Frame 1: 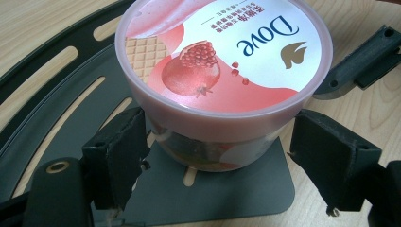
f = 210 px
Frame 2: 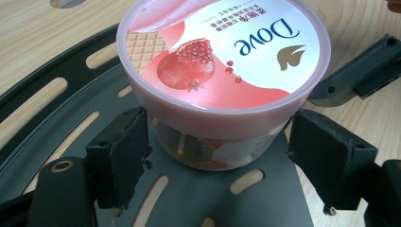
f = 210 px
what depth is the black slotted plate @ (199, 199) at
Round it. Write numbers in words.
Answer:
Five inches
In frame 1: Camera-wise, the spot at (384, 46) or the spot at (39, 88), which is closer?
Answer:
The spot at (384, 46)
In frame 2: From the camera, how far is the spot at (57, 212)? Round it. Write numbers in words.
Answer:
Two inches
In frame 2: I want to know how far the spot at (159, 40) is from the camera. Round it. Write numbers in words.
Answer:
Three inches
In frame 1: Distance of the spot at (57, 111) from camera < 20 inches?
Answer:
Yes
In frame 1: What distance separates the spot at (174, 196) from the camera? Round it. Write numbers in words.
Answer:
Five inches
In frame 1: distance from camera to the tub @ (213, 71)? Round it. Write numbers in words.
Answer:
Three inches
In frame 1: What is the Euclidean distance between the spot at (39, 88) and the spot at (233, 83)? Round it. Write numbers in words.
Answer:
Seven inches
